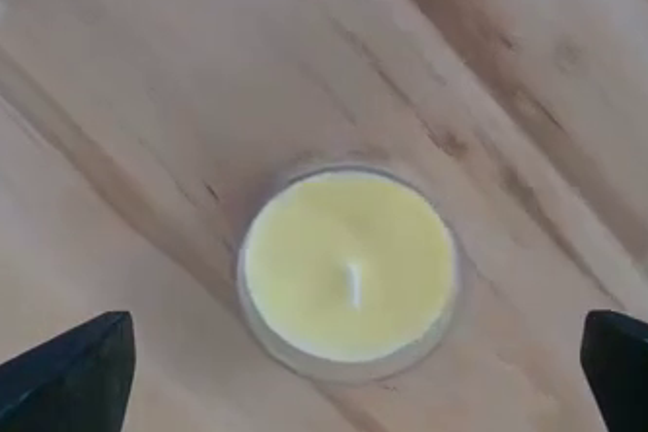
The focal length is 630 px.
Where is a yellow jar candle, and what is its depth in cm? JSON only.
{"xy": [349, 271], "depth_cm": 14.4}
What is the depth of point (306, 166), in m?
0.176
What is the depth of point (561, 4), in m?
0.159
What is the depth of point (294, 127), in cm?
17.3
